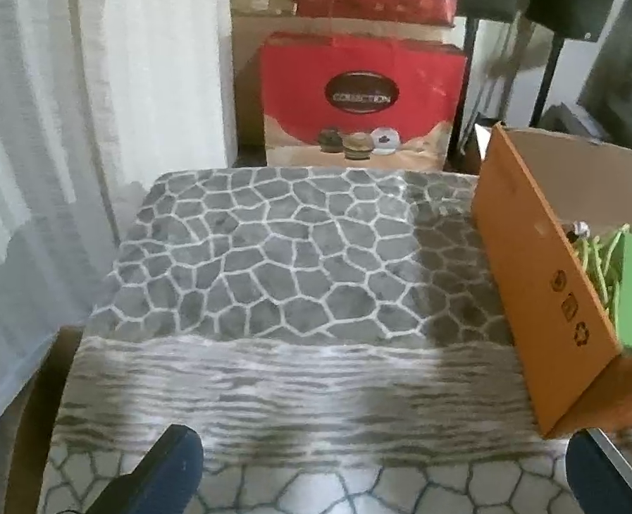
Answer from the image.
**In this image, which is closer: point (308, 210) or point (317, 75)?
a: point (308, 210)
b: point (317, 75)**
a

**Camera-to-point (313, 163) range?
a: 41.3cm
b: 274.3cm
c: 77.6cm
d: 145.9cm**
c

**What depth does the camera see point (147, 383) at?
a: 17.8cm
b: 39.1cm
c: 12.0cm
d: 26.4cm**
d

